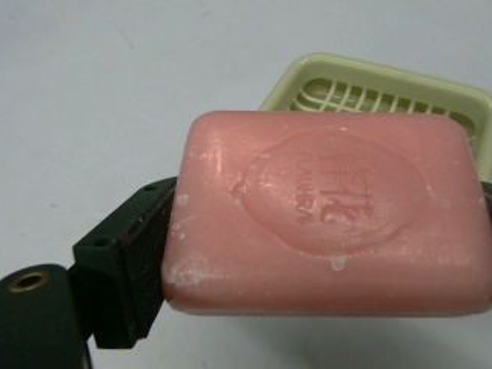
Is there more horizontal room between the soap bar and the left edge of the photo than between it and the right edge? yes
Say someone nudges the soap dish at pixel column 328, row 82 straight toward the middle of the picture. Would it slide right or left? left
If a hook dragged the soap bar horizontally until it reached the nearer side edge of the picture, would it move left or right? right
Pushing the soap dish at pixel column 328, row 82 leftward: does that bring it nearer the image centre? yes
